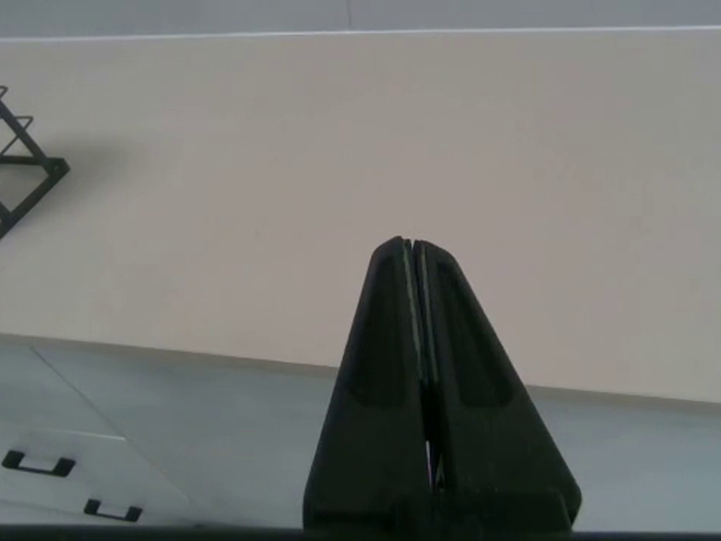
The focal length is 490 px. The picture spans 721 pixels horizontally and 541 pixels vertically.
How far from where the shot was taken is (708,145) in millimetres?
499

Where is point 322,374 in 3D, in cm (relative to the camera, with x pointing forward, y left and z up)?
(37.4, 2.9, -7.9)

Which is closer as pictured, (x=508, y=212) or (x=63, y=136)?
(x=508, y=212)

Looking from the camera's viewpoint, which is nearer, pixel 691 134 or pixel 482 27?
pixel 691 134

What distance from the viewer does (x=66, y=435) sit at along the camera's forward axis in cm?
63.8

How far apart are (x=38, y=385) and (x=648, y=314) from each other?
22.48 inches

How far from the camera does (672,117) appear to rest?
53.7cm

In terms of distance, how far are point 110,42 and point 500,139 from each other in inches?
26.74

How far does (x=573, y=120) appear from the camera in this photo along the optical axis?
0.550m

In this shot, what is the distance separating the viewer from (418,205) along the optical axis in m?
0.474

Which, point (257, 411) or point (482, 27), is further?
point (482, 27)

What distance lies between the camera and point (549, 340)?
36.0 cm

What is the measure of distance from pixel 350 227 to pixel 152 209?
20.8 centimetres

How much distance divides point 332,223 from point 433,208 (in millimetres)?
97

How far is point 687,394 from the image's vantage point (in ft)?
1.058

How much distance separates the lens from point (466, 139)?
54.2 cm

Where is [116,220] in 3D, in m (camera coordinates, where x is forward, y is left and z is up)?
(0.499, 0.245, 0.051)

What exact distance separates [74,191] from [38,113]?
223 millimetres

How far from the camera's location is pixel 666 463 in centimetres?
39.3

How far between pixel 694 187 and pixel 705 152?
0.210ft

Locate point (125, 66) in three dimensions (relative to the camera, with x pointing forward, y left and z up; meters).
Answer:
(0.751, 0.357, 0.310)
